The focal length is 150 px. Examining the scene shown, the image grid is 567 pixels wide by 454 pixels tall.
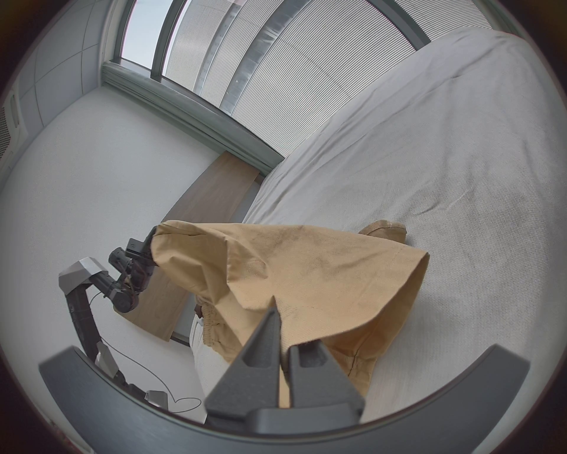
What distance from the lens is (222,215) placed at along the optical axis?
1099 mm

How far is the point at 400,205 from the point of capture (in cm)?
17.3

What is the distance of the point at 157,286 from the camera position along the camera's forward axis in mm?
704

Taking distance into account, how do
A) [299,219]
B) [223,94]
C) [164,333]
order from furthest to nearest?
[223,94] > [164,333] > [299,219]

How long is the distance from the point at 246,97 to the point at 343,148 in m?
1.098

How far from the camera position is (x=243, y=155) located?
50.47 inches

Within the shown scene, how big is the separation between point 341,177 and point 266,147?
108.4cm

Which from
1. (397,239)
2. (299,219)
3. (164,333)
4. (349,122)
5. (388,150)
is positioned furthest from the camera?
(164,333)

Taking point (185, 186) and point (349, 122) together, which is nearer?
point (349, 122)

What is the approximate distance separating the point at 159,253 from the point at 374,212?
38.2cm

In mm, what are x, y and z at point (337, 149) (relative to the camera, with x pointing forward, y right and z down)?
(446, 173, -252)

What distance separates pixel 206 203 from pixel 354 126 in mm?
1037

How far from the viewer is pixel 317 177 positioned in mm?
447

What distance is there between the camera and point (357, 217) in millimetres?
232

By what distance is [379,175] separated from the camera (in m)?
0.233

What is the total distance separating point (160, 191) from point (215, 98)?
925 mm

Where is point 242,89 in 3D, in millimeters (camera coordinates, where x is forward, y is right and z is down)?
(935, -325, -1091)

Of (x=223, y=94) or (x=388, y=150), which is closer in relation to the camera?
(x=388, y=150)

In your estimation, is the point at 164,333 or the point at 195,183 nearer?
the point at 164,333

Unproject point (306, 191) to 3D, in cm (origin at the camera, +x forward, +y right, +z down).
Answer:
(45.7, 7.1, -10.9)

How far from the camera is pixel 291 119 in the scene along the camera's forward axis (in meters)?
1.049

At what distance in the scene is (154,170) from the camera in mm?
956

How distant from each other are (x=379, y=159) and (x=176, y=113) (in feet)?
5.334
